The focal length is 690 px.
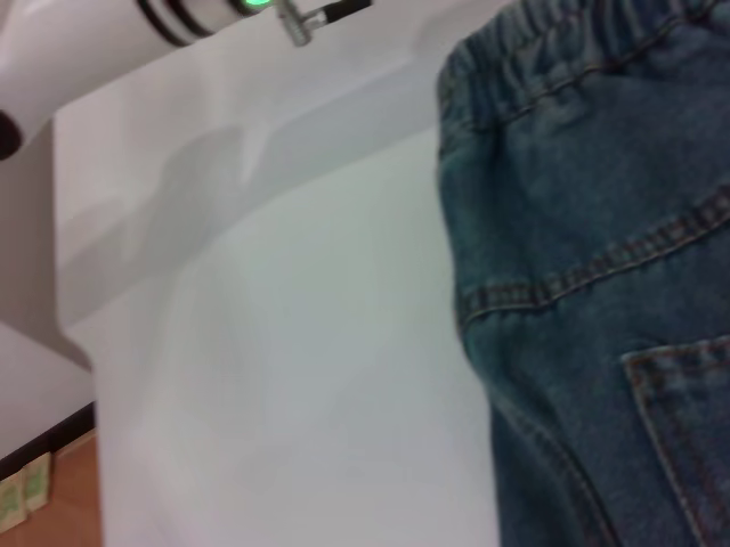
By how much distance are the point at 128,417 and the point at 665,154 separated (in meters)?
0.280

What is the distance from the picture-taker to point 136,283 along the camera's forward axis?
0.404 metres

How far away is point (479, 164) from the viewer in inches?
12.79

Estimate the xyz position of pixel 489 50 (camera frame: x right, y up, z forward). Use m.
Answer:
(0.060, 0.116, 0.357)

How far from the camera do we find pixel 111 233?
444mm

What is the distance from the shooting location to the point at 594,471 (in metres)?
0.233

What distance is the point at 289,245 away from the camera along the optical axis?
366 millimetres

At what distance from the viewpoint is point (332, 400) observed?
0.990 feet

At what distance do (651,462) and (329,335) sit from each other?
0.490ft

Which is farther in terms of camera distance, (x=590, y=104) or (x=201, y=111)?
(x=201, y=111)

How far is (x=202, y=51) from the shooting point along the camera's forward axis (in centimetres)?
51.0

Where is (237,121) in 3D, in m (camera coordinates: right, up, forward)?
(-0.087, 0.099, 0.447)

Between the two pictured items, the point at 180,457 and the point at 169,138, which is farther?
the point at 169,138

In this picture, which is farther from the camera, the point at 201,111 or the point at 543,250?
the point at 201,111

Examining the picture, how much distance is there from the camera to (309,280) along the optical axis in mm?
346

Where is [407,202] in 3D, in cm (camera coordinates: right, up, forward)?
(1.8, 3.7, 34.5)

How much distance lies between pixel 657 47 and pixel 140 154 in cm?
32.9

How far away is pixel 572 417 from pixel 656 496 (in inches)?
1.45

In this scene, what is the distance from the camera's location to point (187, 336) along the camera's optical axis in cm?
36.2

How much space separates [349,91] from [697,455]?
0.280 m

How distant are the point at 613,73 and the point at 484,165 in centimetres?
7.2
